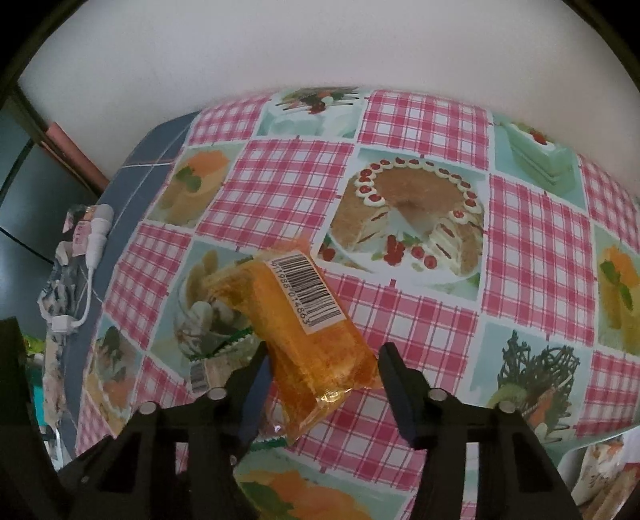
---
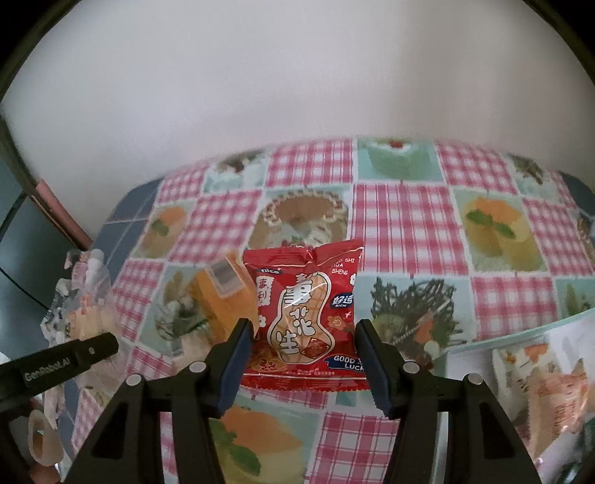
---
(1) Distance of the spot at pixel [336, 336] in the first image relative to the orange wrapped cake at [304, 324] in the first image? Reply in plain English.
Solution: My estimate is 0.016 m.
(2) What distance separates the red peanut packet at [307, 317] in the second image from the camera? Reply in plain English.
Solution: Looks like 0.109 m.
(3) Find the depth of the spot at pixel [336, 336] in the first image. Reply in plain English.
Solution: Roughly 0.113 m from the viewpoint.
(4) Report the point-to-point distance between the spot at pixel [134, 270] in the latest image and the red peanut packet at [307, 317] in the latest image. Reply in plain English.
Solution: Straight line: 0.330 m.
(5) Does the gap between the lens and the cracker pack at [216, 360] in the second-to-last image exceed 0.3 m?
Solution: No
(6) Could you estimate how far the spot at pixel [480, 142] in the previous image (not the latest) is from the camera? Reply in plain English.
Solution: The camera is 0.163 m from the spot at pixel [480, 142] in the previous image (not the latest).
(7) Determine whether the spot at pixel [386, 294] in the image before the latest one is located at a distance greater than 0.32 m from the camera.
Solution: No
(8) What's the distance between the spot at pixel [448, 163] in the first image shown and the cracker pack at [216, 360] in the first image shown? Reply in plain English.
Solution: Around 0.230 m, point to point.
